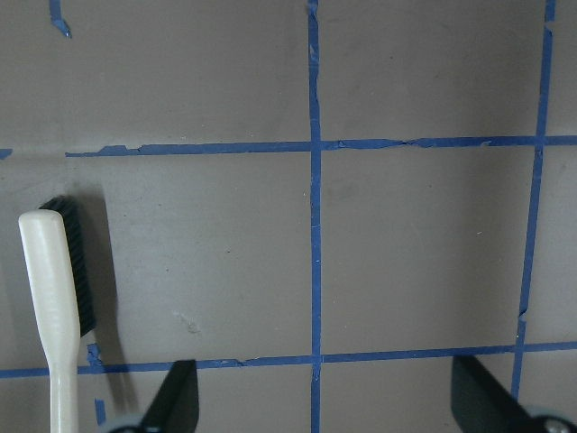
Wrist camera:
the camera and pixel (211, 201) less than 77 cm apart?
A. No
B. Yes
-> B.
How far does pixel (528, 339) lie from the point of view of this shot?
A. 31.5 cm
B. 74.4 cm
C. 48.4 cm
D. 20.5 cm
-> C.
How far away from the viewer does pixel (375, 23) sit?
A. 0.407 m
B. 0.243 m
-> A.
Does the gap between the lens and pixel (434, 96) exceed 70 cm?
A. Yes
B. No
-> B.
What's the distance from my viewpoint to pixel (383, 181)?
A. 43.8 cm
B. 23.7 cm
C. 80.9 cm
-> A.
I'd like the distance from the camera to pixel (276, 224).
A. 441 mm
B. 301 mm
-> A.
